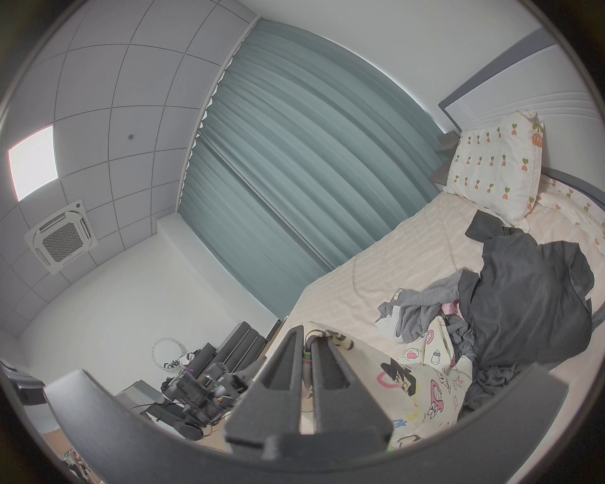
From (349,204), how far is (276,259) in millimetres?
1183

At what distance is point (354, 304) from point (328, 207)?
39.16 inches

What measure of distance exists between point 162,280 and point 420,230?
3.480 m

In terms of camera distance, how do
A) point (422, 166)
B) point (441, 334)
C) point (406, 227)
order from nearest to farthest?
point (441, 334)
point (406, 227)
point (422, 166)

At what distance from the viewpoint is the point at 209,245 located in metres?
2.705

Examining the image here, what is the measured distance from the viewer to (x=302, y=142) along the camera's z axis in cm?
137.4

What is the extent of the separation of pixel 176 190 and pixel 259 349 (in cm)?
303.4

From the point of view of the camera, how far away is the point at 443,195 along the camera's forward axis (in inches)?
32.35

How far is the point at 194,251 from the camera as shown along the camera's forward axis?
8.443 ft

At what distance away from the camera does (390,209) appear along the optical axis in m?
1.329

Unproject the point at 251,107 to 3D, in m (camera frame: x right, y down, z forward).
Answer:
(-0.535, -1.424, 1.374)

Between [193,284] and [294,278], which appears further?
[193,284]

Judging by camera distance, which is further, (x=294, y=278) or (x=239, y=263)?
(x=239, y=263)

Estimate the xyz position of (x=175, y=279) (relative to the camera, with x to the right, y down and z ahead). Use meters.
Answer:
(-2.234, 0.654, 2.387)

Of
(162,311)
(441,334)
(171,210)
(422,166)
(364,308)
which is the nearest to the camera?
(441,334)

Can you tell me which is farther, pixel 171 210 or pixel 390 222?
pixel 171 210

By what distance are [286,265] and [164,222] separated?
2.436m

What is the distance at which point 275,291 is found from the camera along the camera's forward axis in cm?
250.2

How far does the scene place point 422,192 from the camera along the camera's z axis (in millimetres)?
1187

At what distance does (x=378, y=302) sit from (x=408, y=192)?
3.403 ft

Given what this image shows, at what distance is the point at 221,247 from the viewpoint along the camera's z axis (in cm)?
256.4

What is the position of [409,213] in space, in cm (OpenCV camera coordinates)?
(95.7, -25.4, 127.3)

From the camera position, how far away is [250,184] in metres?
1.794
